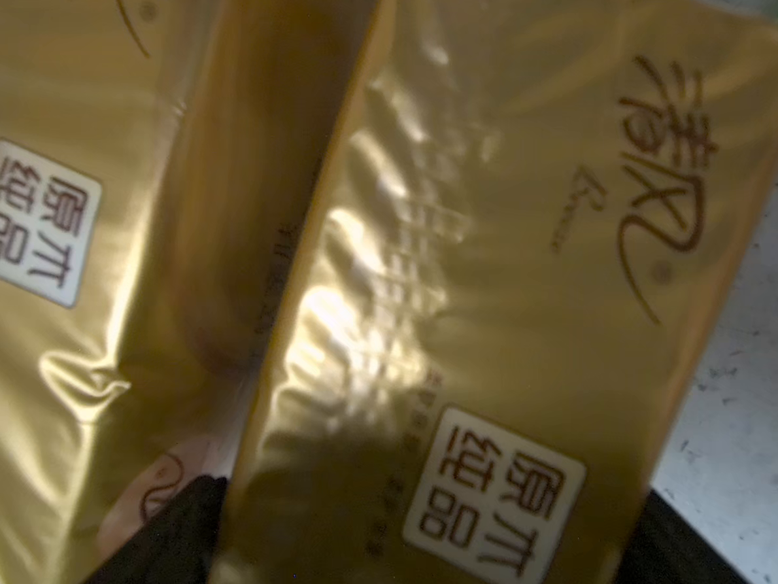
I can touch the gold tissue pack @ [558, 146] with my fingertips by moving 0.023 m to the right, 0.071 m up and 0.004 m forward.
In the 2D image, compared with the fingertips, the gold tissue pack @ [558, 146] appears higher.
